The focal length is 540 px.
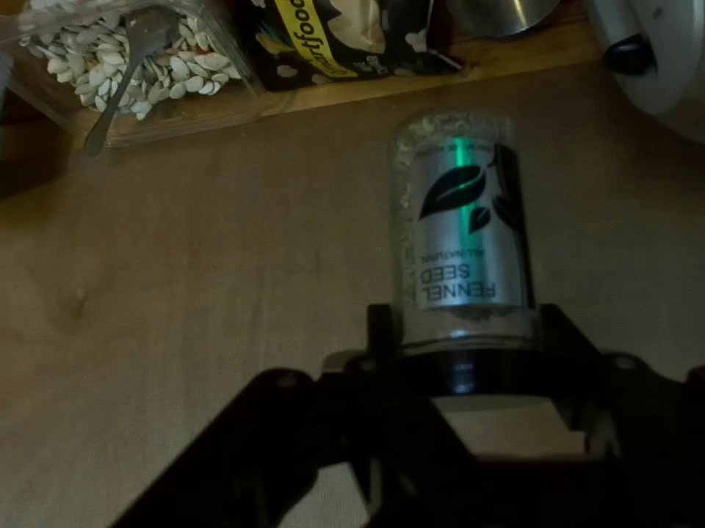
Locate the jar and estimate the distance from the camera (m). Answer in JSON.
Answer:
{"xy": [460, 219], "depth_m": 0.152}

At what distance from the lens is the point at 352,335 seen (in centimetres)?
41.4

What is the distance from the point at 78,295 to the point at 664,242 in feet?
1.578

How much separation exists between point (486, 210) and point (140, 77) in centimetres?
39.0

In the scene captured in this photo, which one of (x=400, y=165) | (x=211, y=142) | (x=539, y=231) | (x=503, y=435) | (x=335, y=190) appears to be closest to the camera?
(x=400, y=165)

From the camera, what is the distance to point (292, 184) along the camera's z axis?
465 millimetres

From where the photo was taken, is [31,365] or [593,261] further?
[31,365]

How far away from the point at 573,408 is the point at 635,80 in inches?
9.32

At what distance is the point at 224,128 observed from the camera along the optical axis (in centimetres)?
49.9

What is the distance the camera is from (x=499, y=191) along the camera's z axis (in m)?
0.158

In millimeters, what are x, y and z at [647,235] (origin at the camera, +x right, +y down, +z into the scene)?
(216, -21, 389)

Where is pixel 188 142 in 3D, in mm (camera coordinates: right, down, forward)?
(-152, -113, 504)

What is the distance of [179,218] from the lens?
48.2 centimetres

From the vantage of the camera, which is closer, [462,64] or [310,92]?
[462,64]

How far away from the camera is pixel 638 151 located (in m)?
0.408

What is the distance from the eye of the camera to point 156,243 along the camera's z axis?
48.1 centimetres

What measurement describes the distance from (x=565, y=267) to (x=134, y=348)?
35.3 centimetres

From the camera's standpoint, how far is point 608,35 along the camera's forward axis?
0.295m
